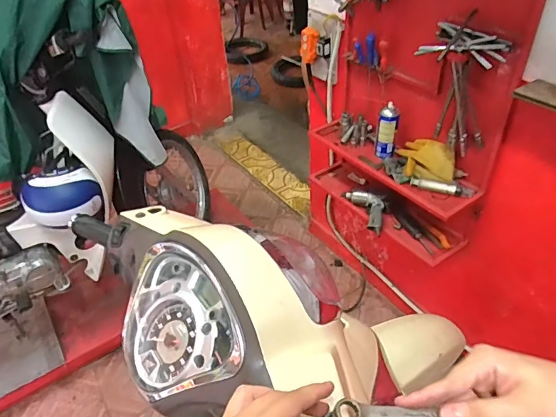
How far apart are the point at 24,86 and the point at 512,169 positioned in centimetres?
136.7

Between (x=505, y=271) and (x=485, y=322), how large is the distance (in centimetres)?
23.3

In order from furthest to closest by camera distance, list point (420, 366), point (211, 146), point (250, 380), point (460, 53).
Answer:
point (211, 146) → point (460, 53) → point (420, 366) → point (250, 380)

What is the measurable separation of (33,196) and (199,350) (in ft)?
3.734

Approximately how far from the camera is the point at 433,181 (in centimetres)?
128.7

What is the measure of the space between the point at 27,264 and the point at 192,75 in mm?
1549

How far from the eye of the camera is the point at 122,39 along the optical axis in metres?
1.207

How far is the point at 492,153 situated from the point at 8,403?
175.0 centimetres

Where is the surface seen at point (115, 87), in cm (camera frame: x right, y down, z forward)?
(-48.6, -36.4, 132.6)

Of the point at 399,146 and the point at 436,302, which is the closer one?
the point at 399,146

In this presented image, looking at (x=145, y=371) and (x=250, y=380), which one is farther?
(x=145, y=371)

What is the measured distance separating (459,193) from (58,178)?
1.203 metres

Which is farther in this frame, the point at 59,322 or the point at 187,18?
the point at 187,18

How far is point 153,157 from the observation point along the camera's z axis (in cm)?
150.8

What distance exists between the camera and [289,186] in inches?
96.65

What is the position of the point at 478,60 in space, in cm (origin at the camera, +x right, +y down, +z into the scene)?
(46.0, -33.8, 101.4)

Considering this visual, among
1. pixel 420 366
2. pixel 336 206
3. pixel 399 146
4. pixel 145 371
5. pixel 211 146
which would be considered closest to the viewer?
pixel 145 371

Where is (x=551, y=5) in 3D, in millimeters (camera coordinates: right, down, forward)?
(568, -422, 920)

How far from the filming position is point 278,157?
291.8 cm

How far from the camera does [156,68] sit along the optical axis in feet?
8.418

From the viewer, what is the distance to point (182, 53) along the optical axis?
2.564m

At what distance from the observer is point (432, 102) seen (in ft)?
4.145

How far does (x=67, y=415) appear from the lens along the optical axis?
1.558 m
